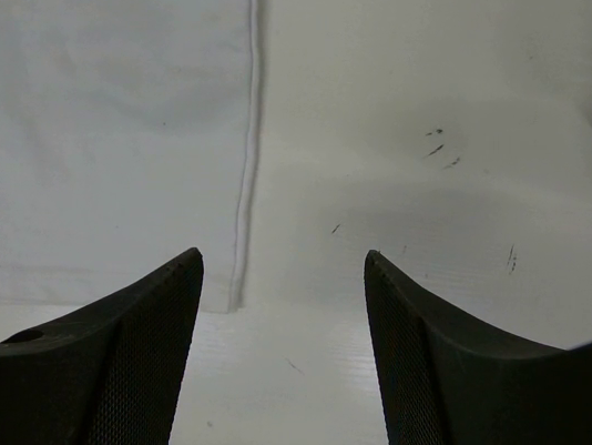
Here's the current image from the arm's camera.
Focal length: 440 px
> What's the distance from my viewpoint to the point at (177,153)? Reply in plain English.
27.2 cm.
> What's the range from the camera to the point at (361,23)? Reply in plain English.
The depth is 25.9 cm.
> What is the distance between the point at (31,52) and the point at (521,431), measured point to point? Reply in plain English.
~30.9 cm
> Camera-wise, the point at (31,52) or the point at (521,431), which is closer? Reply in plain English.
The point at (521,431) is closer.
> Along the viewing direction, how far away is the point at (291,388)? Reply in plain English.
29.9 cm.
> How far does the point at (555,256) lie from the point of view of this shot? Reply in plain English.
Its depth is about 28.3 cm.
